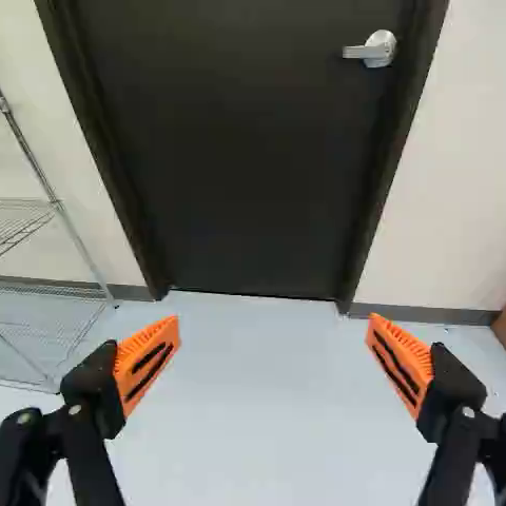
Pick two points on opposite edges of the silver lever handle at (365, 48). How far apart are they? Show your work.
Actual size: about 12.7 cm
Opposite edges: (343, 48), (395, 48)
Size in pixels = 395 - 343 = 52 px
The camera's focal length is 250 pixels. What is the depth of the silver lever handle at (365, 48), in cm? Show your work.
Depth = focal length * actual size / size in pixels = 250 * 12.7 / 52 = 61.1 cm
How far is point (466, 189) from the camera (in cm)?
80.2
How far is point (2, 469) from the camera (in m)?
0.080
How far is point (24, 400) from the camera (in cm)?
90.0
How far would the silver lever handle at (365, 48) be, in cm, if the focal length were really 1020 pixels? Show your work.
Depth = focal length * actual size / size in pixels = 1020 * 12.7 / 52 = 249.1 cm
